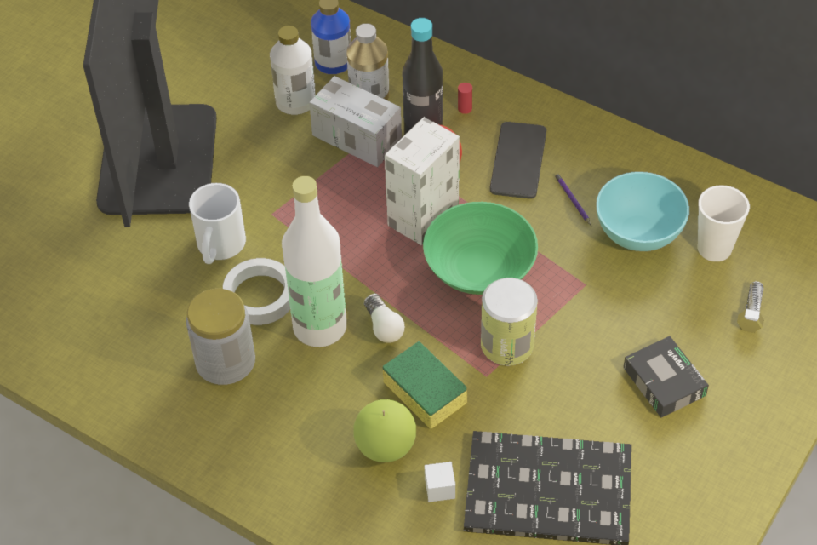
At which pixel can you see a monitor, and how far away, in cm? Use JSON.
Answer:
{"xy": [120, 113], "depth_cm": 208.1}

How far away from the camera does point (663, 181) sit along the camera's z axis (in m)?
2.288

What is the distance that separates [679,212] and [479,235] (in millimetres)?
294

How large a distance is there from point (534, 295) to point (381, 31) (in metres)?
0.672

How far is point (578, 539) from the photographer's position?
6.505ft

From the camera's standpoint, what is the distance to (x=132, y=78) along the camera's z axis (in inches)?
85.56

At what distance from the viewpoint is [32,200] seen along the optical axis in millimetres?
2356

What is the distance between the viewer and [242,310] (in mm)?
2072

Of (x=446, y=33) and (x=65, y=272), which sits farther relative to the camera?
(x=446, y=33)

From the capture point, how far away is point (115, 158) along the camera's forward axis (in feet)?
6.689

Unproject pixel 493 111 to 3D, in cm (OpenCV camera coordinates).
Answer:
(13.3, -25.2, 244.9)

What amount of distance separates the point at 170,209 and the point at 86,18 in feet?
1.522

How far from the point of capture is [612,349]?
2168 mm

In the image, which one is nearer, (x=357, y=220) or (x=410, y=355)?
(x=410, y=355)

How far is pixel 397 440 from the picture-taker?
2013 millimetres

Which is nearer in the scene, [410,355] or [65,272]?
[410,355]

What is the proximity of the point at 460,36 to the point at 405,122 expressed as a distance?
0.427 metres

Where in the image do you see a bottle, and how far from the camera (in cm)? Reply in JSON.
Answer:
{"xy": [368, 62], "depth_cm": 238.1}

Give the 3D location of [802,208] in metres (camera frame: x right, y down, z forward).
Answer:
(0.586, -0.095, 2.317)
